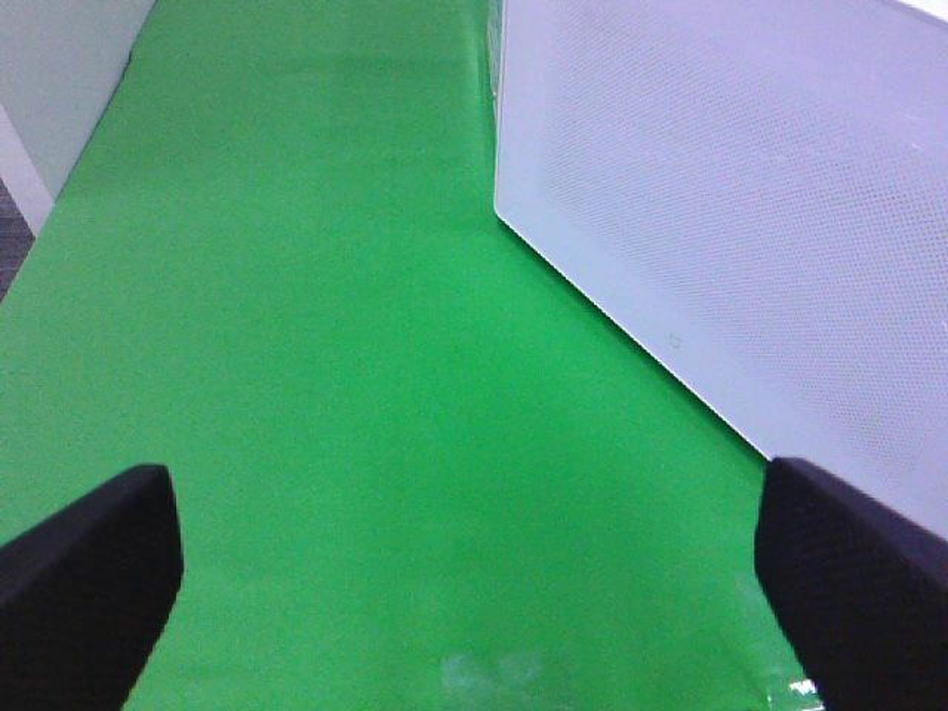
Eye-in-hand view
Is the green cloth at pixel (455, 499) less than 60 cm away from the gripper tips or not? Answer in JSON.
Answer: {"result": true}
